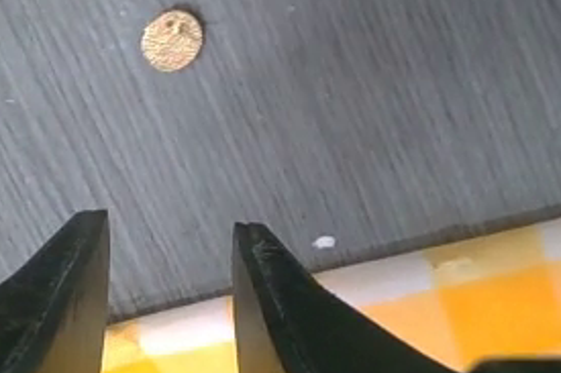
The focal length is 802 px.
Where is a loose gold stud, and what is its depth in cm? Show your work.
Pixel: (172, 39)
Endpoints: (141, 40), (204, 40)
Size in pixels = 204 - 141 = 63 px
Actual size: about 1.6 cm
Depth = focal length * actual size / size in pixels = 802 * 1.6 / 63 = 20.4 cm
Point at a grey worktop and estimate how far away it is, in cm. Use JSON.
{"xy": [504, 0], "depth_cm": 18.0}
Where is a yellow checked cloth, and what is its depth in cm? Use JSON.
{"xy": [545, 327], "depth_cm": 19.5}
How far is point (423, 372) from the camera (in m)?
0.077
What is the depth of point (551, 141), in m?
0.187
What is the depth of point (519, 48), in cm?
18.2
